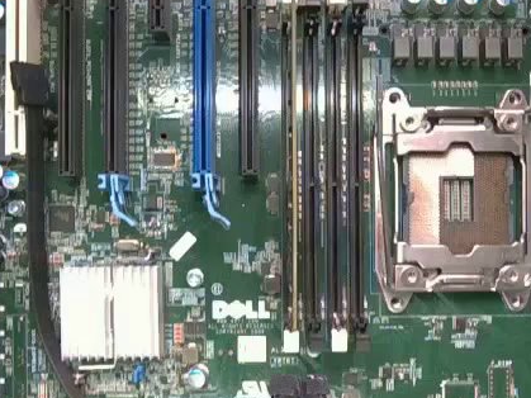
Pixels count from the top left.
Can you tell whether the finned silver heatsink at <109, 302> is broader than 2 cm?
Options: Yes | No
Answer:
Yes
